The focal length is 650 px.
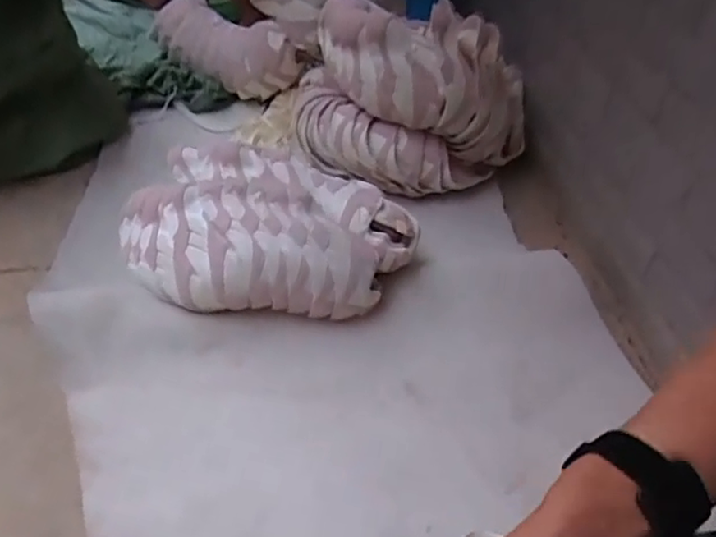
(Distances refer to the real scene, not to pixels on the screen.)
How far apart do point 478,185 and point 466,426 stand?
55.1 centimetres

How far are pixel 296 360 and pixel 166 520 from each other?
0.892 ft

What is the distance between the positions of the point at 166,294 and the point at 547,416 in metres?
0.58

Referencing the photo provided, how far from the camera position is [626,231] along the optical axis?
103.1 cm

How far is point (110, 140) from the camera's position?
1.37m

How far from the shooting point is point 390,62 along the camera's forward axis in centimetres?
112.0

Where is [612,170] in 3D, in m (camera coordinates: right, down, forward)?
(0.419, -0.161, 1.056)

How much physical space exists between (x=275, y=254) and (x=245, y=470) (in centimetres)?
28.6

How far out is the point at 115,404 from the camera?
0.88 metres

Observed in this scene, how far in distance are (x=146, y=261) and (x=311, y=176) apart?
292mm

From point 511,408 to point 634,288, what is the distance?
28.5 centimetres

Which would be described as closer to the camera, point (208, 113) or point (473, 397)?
point (473, 397)

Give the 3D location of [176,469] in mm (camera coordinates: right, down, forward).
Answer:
(-230, 256, 829)

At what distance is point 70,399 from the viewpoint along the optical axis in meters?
0.88

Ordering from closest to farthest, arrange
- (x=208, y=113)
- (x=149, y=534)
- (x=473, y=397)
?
(x=149, y=534), (x=473, y=397), (x=208, y=113)

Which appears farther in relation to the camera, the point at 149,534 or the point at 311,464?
the point at 311,464

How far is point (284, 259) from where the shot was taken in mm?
893

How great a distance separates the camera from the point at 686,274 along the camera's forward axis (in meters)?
0.88

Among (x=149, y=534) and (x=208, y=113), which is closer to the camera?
(x=149, y=534)

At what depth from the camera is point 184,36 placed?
1.44 m

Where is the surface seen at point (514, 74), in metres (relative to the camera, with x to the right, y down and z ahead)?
(0.326, -0.403, 1.352)

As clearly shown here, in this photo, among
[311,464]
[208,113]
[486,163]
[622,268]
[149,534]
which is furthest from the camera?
[208,113]

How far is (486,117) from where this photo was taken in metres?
1.19
